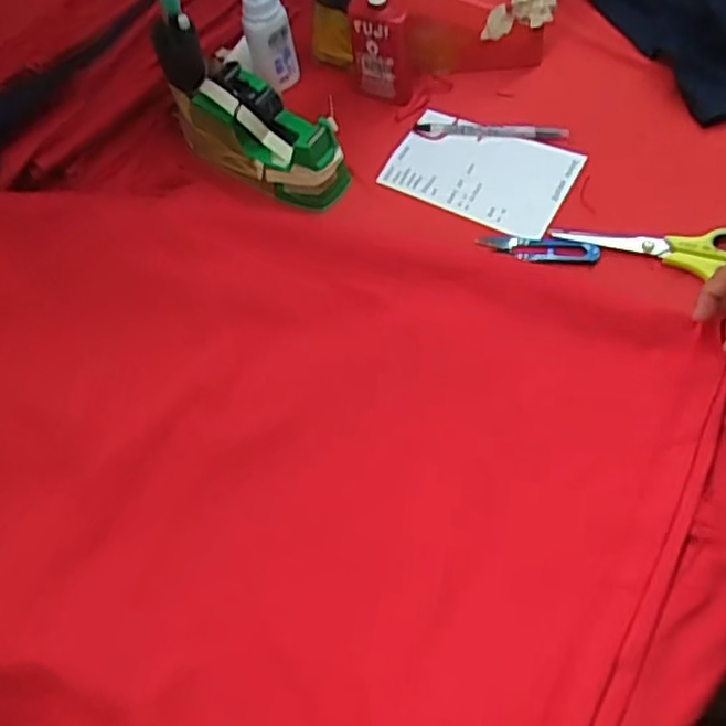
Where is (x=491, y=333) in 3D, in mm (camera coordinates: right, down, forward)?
(103, -23, 574)

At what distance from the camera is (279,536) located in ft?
1.722

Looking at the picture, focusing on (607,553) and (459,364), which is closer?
(607,553)

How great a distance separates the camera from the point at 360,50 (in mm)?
682

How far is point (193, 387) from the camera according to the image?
0.570 meters

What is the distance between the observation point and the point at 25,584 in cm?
49.4

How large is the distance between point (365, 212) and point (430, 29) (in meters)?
0.207

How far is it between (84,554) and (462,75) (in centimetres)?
55.8

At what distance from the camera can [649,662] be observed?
454mm

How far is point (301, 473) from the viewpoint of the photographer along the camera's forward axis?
54.7 centimetres

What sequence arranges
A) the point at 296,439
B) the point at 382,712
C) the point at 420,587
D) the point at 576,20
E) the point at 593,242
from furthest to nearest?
the point at 576,20, the point at 593,242, the point at 296,439, the point at 420,587, the point at 382,712

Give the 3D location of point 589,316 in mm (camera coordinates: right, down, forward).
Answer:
(178, -37, 564)

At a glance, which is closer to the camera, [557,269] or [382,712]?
[382,712]

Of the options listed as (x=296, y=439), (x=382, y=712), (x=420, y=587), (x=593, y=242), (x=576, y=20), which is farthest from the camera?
(x=576, y=20)

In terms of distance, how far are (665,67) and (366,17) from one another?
0.296 m

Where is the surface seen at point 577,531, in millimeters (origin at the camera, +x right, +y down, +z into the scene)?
(150, 118, 501)

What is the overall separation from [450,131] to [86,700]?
56.6cm

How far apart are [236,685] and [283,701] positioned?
32 millimetres

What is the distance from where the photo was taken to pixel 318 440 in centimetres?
55.6

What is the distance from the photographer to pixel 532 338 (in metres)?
0.567

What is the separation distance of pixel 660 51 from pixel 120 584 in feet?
2.197

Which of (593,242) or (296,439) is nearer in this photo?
(296,439)

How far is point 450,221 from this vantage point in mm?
645
